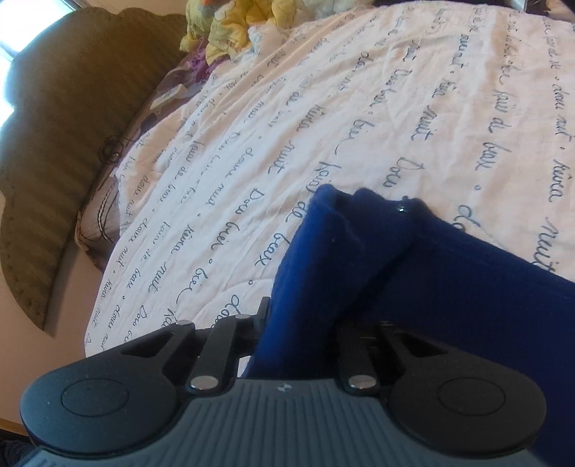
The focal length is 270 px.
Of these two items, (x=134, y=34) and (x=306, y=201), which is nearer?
(x=306, y=201)

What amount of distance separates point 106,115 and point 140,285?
43.33 inches

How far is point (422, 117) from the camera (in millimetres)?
209

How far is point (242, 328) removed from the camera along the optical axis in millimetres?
90

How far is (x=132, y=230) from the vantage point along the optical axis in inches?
16.31

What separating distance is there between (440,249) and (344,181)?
11.1cm

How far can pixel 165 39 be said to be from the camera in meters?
1.198

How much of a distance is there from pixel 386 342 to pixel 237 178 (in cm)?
27.6

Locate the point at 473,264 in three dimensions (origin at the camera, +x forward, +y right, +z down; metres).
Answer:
(0.123, 0.106, 0.014)

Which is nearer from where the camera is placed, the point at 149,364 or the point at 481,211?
the point at 149,364

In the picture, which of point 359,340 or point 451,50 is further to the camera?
point 451,50

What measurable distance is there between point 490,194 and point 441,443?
0.180 m

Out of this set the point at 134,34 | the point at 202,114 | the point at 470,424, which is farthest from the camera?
the point at 134,34

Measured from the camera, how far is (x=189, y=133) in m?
0.463

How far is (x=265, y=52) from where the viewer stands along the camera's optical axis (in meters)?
0.443

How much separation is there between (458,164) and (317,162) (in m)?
0.133

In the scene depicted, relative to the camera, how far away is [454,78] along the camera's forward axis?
0.669 feet

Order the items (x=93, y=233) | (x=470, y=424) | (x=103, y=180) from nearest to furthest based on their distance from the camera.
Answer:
(x=470, y=424)
(x=93, y=233)
(x=103, y=180)

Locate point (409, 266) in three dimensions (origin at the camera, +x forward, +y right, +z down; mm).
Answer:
(142, 71, 15)

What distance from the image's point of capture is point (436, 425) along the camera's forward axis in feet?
0.127

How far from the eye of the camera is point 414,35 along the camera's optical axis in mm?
266

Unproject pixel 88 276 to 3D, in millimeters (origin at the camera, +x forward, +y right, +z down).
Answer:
(883, -807, 150)

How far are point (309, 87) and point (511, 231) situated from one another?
302mm
